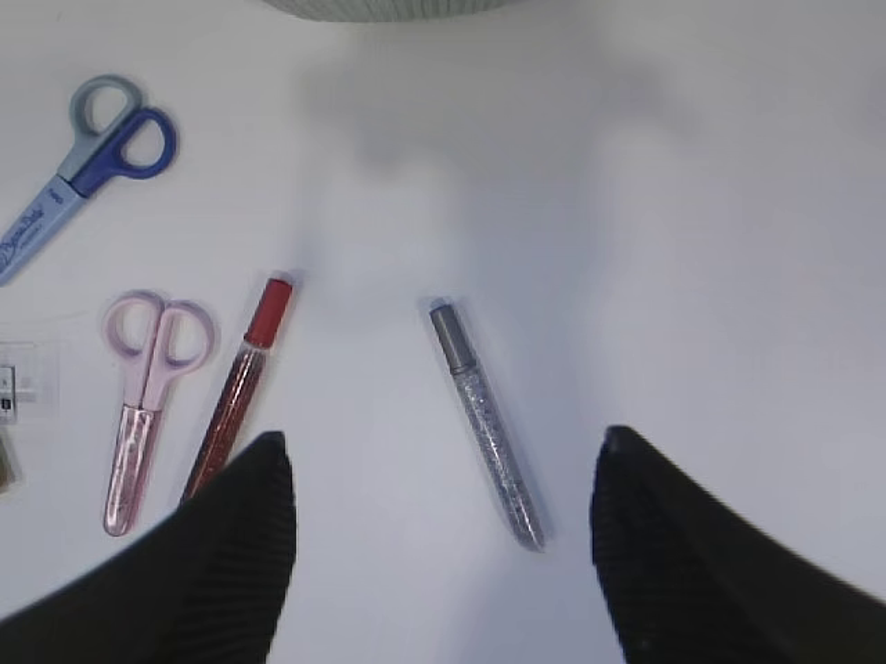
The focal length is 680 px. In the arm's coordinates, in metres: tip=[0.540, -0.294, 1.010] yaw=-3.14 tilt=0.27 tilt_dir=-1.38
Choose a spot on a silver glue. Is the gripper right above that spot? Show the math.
Silver glue: pixel (483, 421)
Going straight down, the gripper lands at: (452, 286)
Gap right in the image ≈ 0.015 m
Gap up in the image ≈ -0.064 m
Image right, in the arm's axes = (cos(yaw), sin(yaw)) = (cos(-3.14), sin(-3.14)) = (-1.000, -0.002)
Image up, in the arm's axes = (-sin(yaw), cos(yaw)) = (0.002, -1.000)
Move = gap right × image right + gap up × image up = 0.015 × (-1.000, -0.002) + (-0.064) × (0.002, -1.000) = (-0.015, 0.064) m
New position = tip + move = (0.540, -0.294) + (-0.015, 0.064) = (0.525, -0.230) m
Distance to move = √((-0.015)² + 0.064²) = 0.066 m
Lined up (within 0.02 m)? 0.066 ≥ 0.02, so no
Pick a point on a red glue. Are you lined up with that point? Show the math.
Red glue: pixel (237, 401)
Going straight down, the gripper lands at: (452, 286)
Gap right in the image ≈ -0.104 m
Gap up in the image ≈ -0.056 m
Image right, in the arm's axes = (cos(yaw), sin(yaw)) = (cos(-3.14), sin(-3.14)) = (-1.000, -0.002)
Image up, in the arm's axes = (-sin(yaw), cos(yaw)) = (0.002, -1.000)
Move = gap right × image right + gap up × image up = -0.104 × (-1.000, -0.002) + (-0.056) × (0.002, -1.000) = (0.104, 0.056) m
New position = tip + move = (0.540, -0.294) + (0.104, 0.056) = (0.644, -0.238) m
Distance to move = √(0.104² + 0.056²) = 0.118 m
Lined up (within 0.02 m)? 0.118 ≥ 0.02, so no
